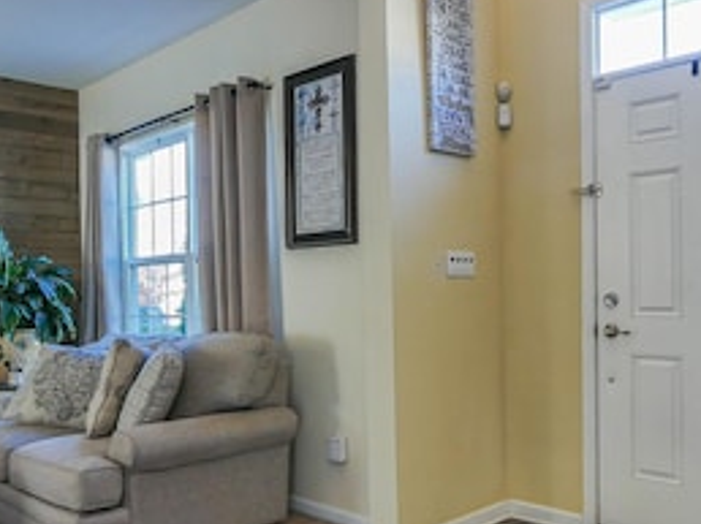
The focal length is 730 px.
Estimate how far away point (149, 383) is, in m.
3.047
